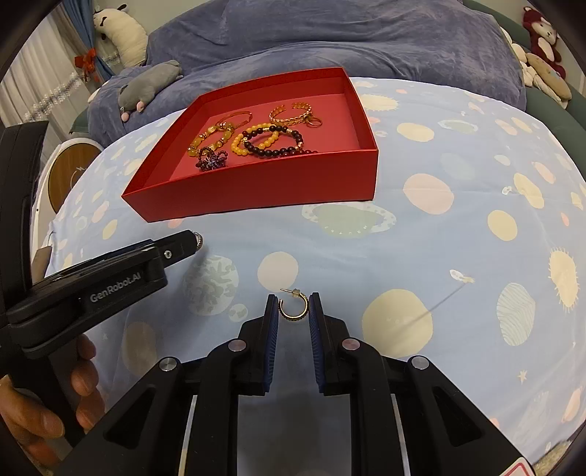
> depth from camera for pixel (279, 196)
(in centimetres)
17.9 centimetres
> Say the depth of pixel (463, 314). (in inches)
4.5 inches
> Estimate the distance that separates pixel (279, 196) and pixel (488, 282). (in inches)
7.0 inches
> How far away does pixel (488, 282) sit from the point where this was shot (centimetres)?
11.9 centimetres
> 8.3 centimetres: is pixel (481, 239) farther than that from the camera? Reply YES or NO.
YES
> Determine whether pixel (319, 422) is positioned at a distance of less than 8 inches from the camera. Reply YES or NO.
YES
